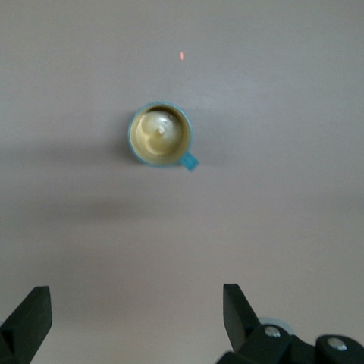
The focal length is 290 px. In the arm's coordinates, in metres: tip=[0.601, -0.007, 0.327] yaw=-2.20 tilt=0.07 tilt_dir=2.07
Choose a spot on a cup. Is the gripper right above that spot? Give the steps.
Cup: at (160, 136)
Going straight down, the gripper lands at: (153, 184)
Gap right in the picture ~ 0.012 m
Gap up in the picture ~ 0.079 m
Picture right, in the arm's axes = (cos(yaw), sin(yaw)) = (cos(-2.20), sin(-2.20)) = (-0.589, -0.808)
Picture up, in the arm's axes = (-sin(yaw), cos(yaw)) = (0.808, -0.589)
Move = gap right * picture right + gap up * picture up = 0.012 * (-0.589, -0.808) + 0.079 * (0.808, -0.589) = (0.057, -0.056) m
New position = tip + move = (0.601, -0.007) + (0.057, -0.056) = (0.658, -0.063) m
Distance to move = sqrt(0.057**2 + (-0.056)**2) = 0.080 m
Lined up (within 0.02 m)? 0.080 >= 0.02, so no
